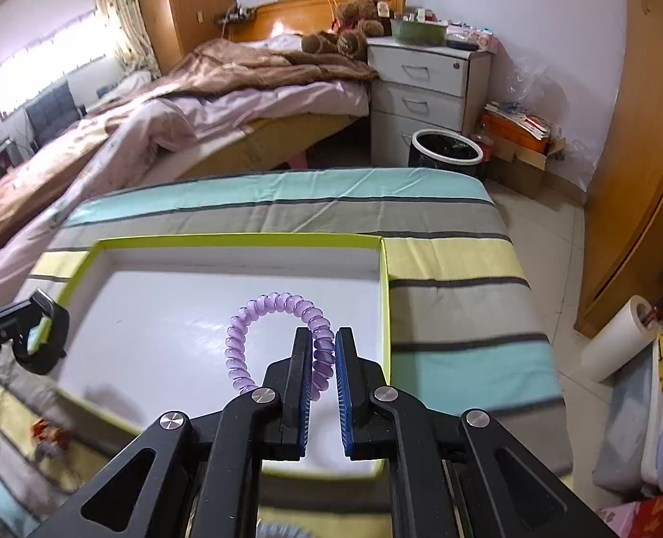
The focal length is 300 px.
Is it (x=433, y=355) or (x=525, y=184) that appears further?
(x=525, y=184)

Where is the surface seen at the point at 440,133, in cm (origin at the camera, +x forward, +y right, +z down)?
(92.4, 39.1, -47.9)

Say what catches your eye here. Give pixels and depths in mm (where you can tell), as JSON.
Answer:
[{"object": "drawer cabinet", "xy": [424, 95], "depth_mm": 898}, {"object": "bin", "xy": [446, 152]}, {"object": "purple spiral hair tie", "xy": [269, 307]}, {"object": "watch", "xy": [46, 340]}]

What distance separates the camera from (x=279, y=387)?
0.081m

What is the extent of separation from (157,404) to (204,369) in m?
0.044

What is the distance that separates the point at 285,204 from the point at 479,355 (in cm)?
22.0

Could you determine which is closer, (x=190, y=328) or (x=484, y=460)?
(x=484, y=460)

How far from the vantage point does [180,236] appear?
0.224 meters

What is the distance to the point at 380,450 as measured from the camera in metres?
0.062

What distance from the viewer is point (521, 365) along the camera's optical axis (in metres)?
0.161

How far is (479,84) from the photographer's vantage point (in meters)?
0.880

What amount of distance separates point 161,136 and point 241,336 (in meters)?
0.721

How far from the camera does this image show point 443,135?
3.041ft

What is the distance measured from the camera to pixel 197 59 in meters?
1.457

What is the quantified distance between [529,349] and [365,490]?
13.9 cm

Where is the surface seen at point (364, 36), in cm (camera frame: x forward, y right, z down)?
(86.1, 13.3, -87.7)

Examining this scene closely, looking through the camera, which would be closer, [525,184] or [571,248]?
[571,248]

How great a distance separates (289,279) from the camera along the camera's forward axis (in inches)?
8.78
